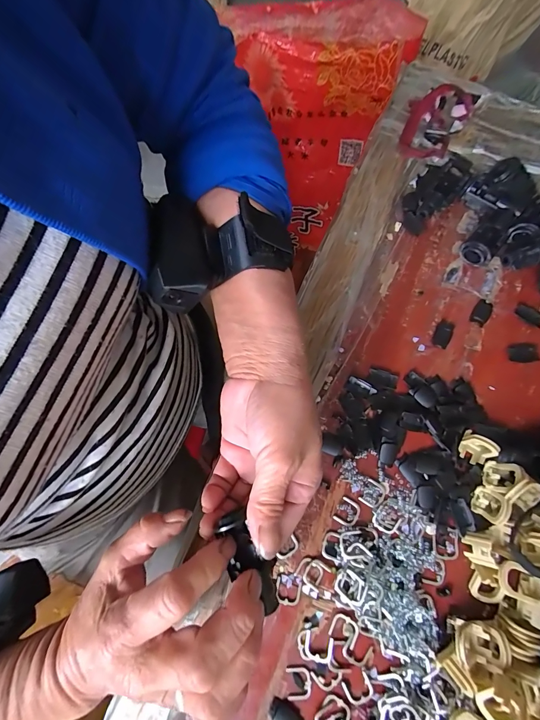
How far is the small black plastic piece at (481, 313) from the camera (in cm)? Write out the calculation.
Opposite edges: (487, 301), (476, 324)
True size ≈ 2.2 cm
Size in the image = √((487 − 476)² + (324 − 301)²) = 25 px
Focal length ≈ 330 px
Depth = focal length × true size ÷ size in the image = 330 × 2.2 ÷ 25 = 29.0 cm
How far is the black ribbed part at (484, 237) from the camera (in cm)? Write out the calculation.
Opposite edges: (506, 209), (468, 263)
True size ≈ 5.9 cm
Size in the image = √((506 − 468)² + (263 − 209)²) = 66 px
Depth = focal length × true size ÷ size in the image = 330 × 5.9 ÷ 66 = 29.5 cm
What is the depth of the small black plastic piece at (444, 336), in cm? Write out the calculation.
Opposite edges: (448, 320), (437, 347)
True size ≈ 2.4 cm
Size in the image = √((448 − 437)² + (347 − 320)²) = 29 px
Depth = focal length × true size ÷ size in the image = 330 × 2.4 ÷ 29 = 27.3 cm
